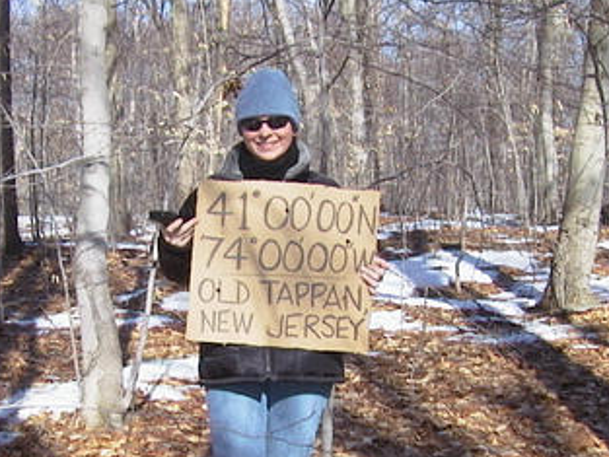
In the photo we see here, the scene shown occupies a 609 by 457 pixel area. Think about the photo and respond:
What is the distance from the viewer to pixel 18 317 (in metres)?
9.01

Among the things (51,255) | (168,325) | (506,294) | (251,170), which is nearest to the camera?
(251,170)

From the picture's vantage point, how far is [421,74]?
738 centimetres

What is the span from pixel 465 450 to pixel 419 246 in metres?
8.87

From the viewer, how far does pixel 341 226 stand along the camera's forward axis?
280 centimetres

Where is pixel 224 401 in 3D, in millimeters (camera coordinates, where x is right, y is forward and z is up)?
(-261, 2633, -567)

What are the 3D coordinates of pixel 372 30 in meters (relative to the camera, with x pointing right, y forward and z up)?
(0.41, 5.11, 1.18)

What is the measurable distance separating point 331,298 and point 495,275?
30.9ft

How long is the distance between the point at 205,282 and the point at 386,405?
3.93 metres

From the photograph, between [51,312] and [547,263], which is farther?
[547,263]

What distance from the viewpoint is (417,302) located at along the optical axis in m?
10.3

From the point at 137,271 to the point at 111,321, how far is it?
6.84m

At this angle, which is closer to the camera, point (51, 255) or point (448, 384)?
point (448, 384)

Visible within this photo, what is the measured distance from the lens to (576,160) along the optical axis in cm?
895

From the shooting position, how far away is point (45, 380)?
6820 mm

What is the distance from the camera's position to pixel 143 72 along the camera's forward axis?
1117 inches

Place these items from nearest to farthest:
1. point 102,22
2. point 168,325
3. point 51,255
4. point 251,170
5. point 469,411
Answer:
point 251,170, point 102,22, point 469,411, point 168,325, point 51,255

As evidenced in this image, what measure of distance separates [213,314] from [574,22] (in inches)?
243

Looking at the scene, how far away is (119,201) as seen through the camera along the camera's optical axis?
15224 mm

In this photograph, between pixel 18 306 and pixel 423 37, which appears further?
pixel 18 306

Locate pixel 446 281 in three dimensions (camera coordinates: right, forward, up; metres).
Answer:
(1.96, 11.27, -0.73)

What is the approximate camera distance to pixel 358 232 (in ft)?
9.21

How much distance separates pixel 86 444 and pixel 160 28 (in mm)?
11293
